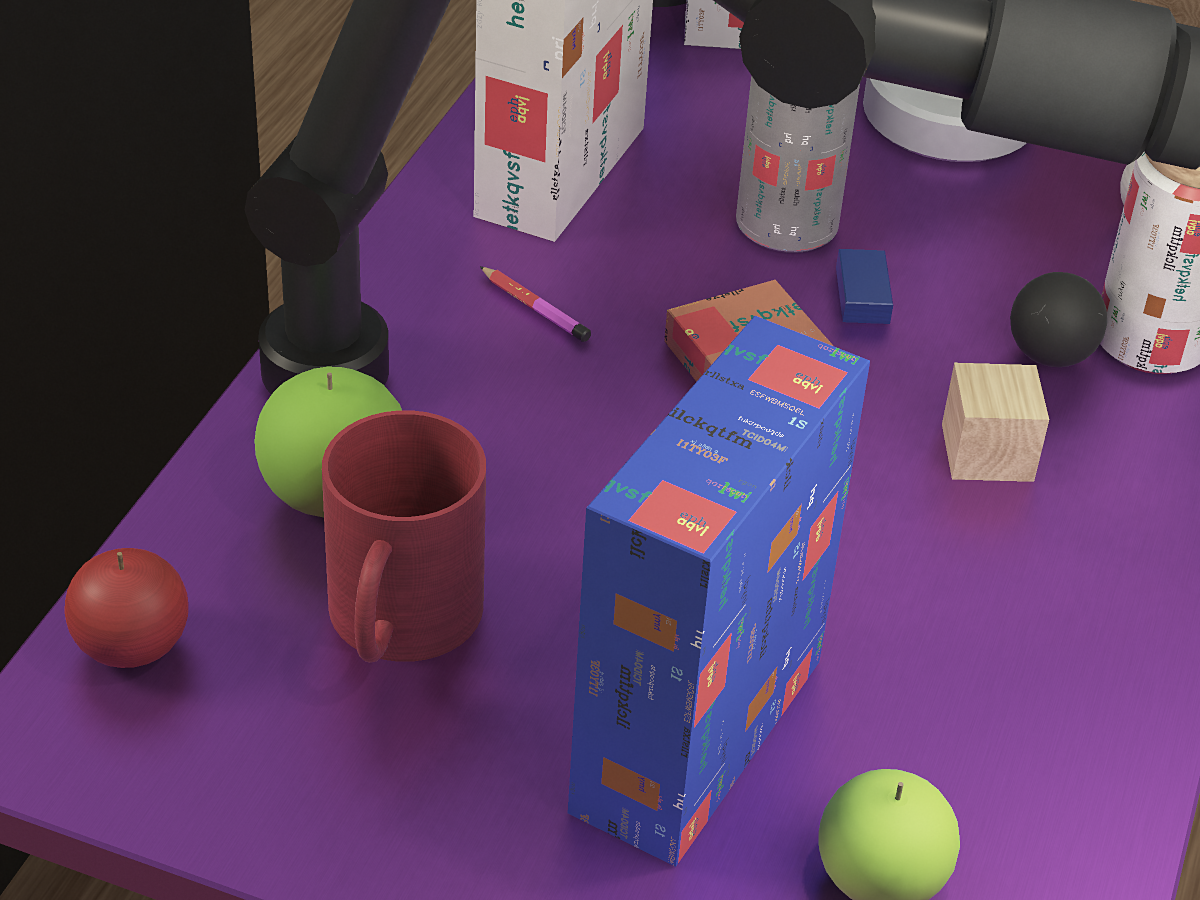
In this image, the depth of the ball at (1058, 319) is roughly 1.30 m.
The estimated depth of the block at (864, 286) from the camera is 1.36 m.
Of point (1116, 255) and point (657, 774), the one with the larger depth is point (1116, 255).
Taking depth into account, the ball at (1058, 319) and the box at (710, 584) are 0.46 m apart.
Of point (862, 88) and point (323, 118), nearest the camera position is point (323, 118).
The real-world distance between point (977, 102) and the block at (864, 286) is approximately 0.42 m.
The vector from point (657, 774) to point (936, 814) has a length of 0.13 m.
